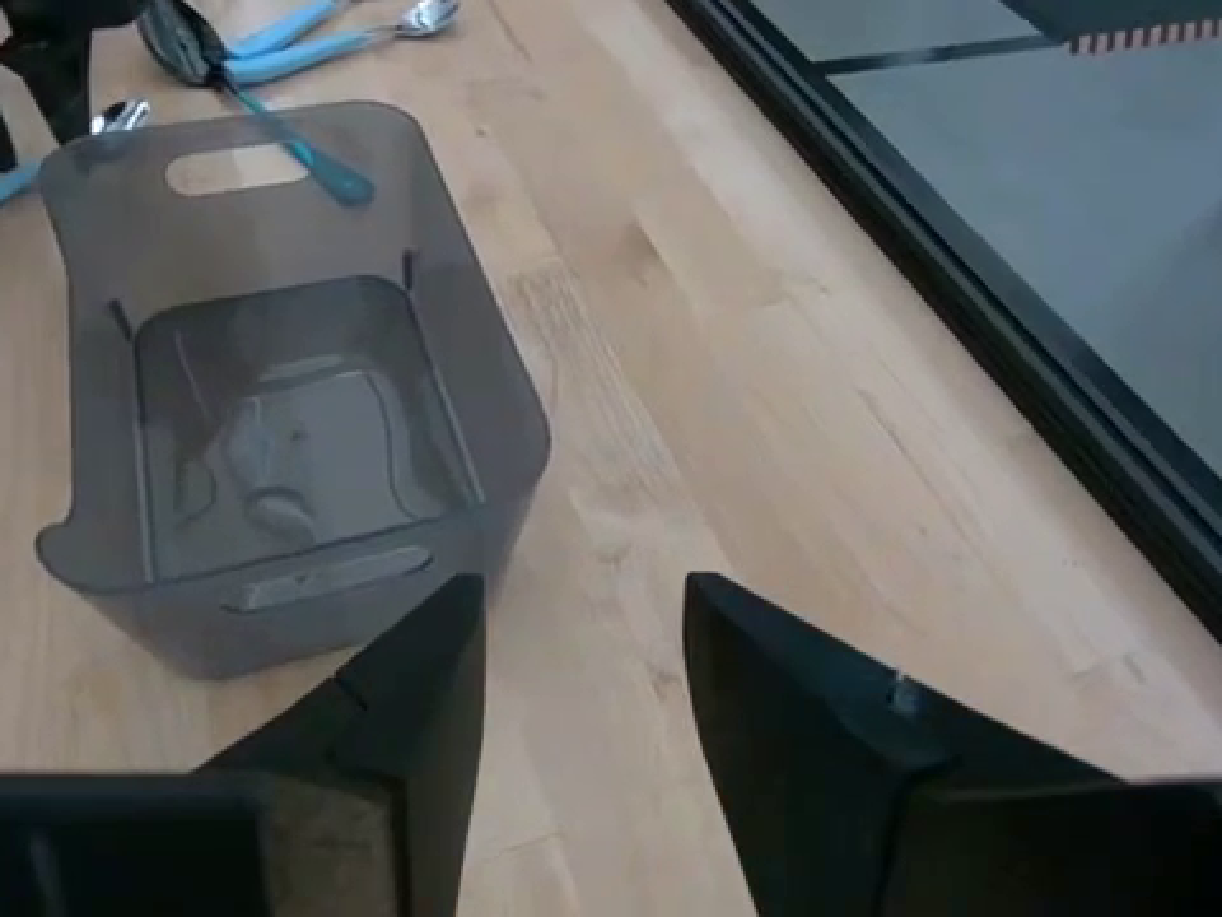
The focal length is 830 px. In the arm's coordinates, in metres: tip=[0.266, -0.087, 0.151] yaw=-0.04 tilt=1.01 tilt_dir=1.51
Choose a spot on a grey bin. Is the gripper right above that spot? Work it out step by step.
Grey bin: pixel (309, 459)
Where the gripper would land: (520, 868)
Offset right in the image ≈ -0.081 m
Offset up in the image ≈ 0.144 m
Image right, in the arm's axes = (cos(yaw), sin(yaw)) = (cos(-0.04), sin(-0.04)) = (0.999, -0.040)
Image up, in the arm's axes = (-sin(yaw), cos(yaw)) = (0.040, 0.999)
Move = offset right × image right + offset up × image up = -0.081 × (0.999, -0.040) + 0.144 × (0.040, 0.999) = (-0.075, 0.147) m
Goal = tip + move = (0.266, -0.087) + (-0.075, 0.147) = (0.191, 0.060) m
Distance to move = √((-0.075)² + 0.147²) = 0.165 m
Lined up (within 0.02 m)? 0.165 ≥ 0.02, so no
